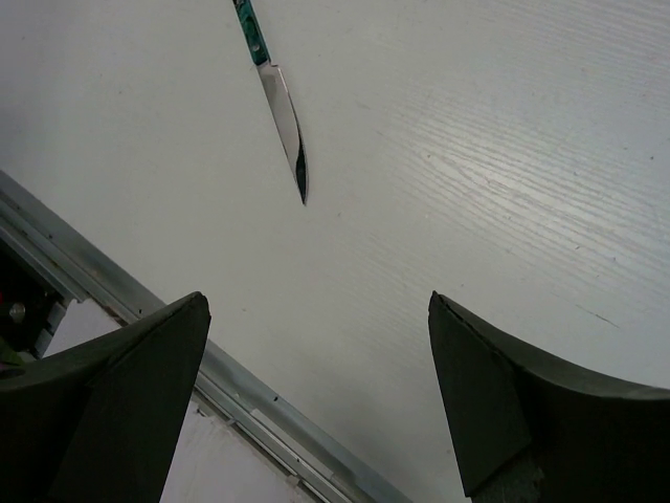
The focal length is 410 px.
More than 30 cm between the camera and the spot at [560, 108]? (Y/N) N
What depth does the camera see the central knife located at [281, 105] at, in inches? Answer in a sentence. From the lens, the central knife located at [281, 105] is about 12.3 in away.
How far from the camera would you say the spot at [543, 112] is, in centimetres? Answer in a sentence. The depth of the spot at [543, 112] is 24.6 cm.
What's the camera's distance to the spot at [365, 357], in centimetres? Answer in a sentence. The estimated depth of the spot at [365, 357] from the camera is 27.3 cm.
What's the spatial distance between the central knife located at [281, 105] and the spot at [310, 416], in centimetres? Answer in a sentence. As the crow flies, the central knife located at [281, 105] to the spot at [310, 416] is 22.9 cm.
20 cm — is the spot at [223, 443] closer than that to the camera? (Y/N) N
